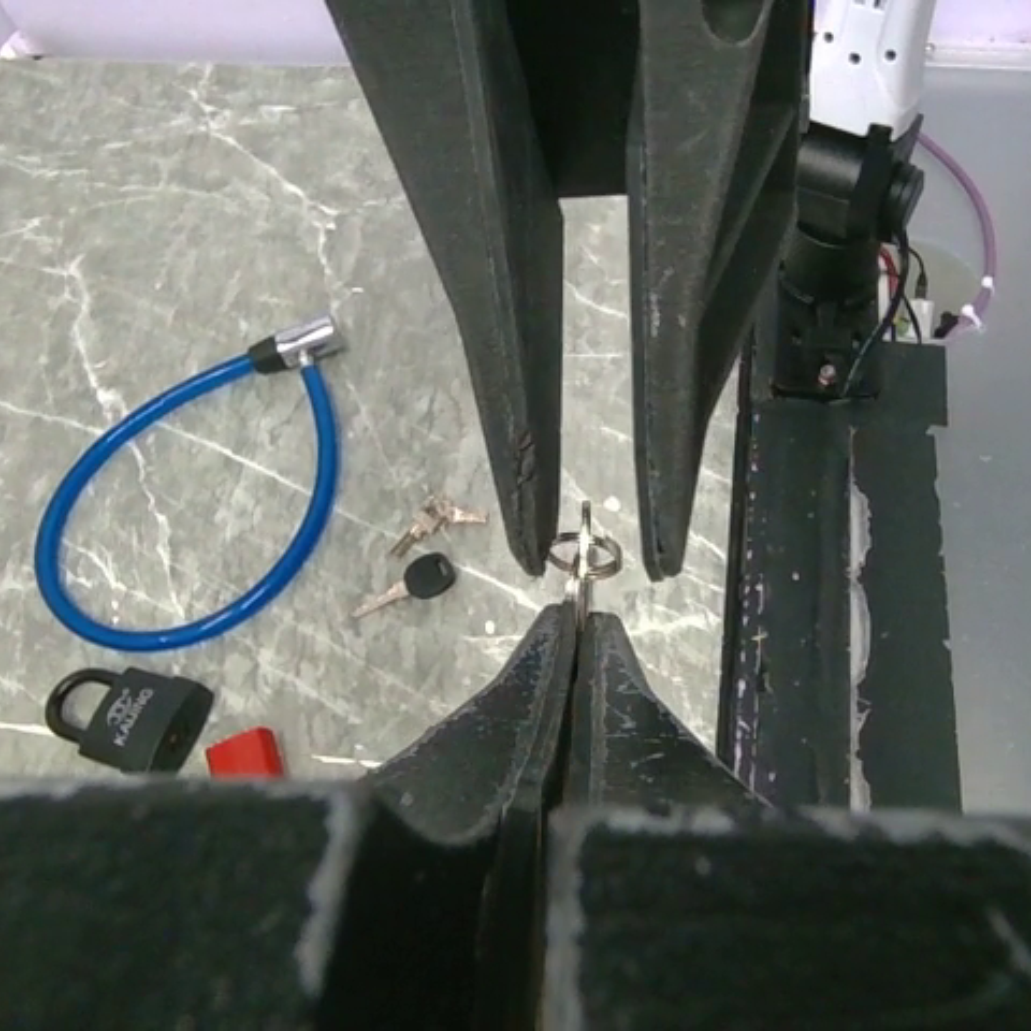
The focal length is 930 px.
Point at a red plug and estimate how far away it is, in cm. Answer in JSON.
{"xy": [243, 757], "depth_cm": 48.7}
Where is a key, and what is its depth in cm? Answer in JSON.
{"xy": [428, 578], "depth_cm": 55.0}
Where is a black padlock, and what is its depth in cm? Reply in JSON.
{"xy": [136, 739], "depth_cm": 48.6}
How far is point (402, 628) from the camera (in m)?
0.54
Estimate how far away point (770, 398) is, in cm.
60.8
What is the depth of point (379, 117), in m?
0.12
